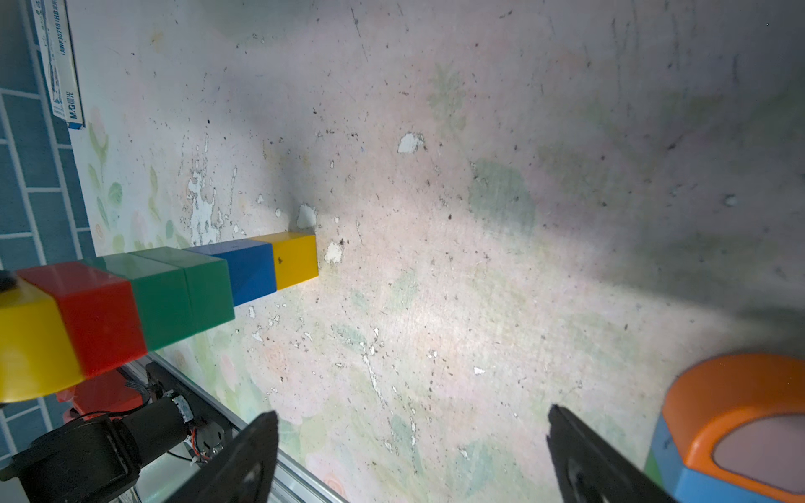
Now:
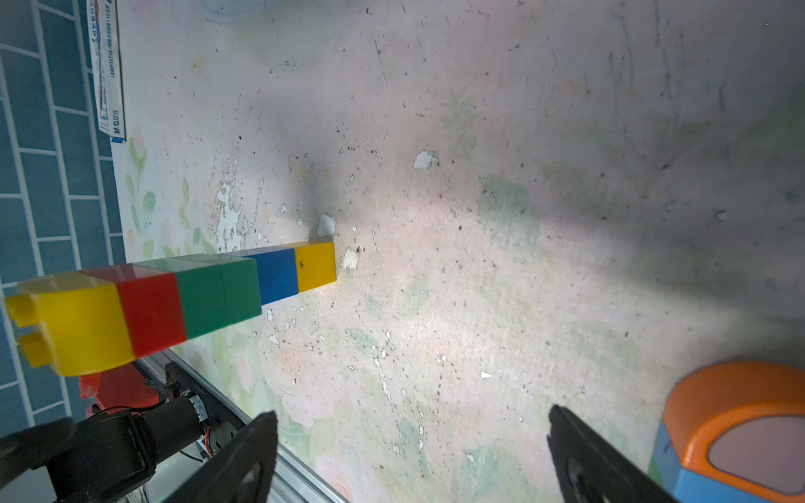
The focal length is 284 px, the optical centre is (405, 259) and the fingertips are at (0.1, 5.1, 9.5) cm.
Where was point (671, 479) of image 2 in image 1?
[672, 477]
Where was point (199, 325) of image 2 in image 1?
[161, 337]
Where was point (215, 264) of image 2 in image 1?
[179, 267]
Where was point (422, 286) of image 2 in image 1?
[411, 280]
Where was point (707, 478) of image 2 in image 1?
[712, 477]
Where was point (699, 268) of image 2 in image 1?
[704, 257]
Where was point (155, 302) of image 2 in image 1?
[106, 314]
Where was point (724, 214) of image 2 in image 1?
[733, 198]
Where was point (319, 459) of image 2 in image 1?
[310, 456]
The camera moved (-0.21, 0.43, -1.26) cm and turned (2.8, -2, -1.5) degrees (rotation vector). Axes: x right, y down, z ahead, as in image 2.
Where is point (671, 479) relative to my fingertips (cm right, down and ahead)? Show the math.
Same point in image 1: (672, 477)
Lens distortion: small
Without the rotation = (672, 477) rotated by (-2.8, 2, 1.5) degrees = (697, 516)
Shift in y = 516 − 479 = 37 px
Pixels from centre = 516 − 259 = 257 px
Depth = (focal length × move down − pixels from centre × move ahead) / shift = (284 × 0.43 − 257 × (-1.26)) / 37 = (122.12 − (-323.82)) / 37 = 445.94 / 37 = 12.1 cm
Right of the camera ≈ 11.4 cm
Down from the camera ≈ 8.7 cm
From the fingertips = (right, down, depth) − fingertips = (11.4, 8.7, 12.1) − (0.1, 5.1, 9.5) = (11.3, 3.6, 2.6) cm
Between the fingers? no
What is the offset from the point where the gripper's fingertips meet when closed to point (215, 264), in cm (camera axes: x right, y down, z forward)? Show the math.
Same point in image 1: (179, 267)
Lens distortion: small
Without the rotation = (179, 267) rotated by (-2.8, 2, 1.5) degrees = (194, 275)
Shift in x = 194 − 215 = -21 px
Pixels from centre = 194 − 405 = -211 px
Depth = (focal length × move right − pixels from centre × move ahead) / shift = (284 × (-0.21) − (-211) × (-1.26)) / (-21) = (-59.64 − 265.86) / (-21) = -325.5 / (-21) = 15.5 cm
Right of the camera = (x − centre x) × depth / focal length = (215 − 405) × 15.5 / 284 = -10.4 cm
Down from the camera = (y − centre y) × depth / focal length = (264 − 259) × 15.5 / 284 = 0.3 cm
From the fingertips = (right, down, depth) − fingertips = (-10.4, 0.3, 15.5) − (0.1, 5.1, 9.5) = (-10.5, -4.8, 6.0) cm
Between the fingers? no
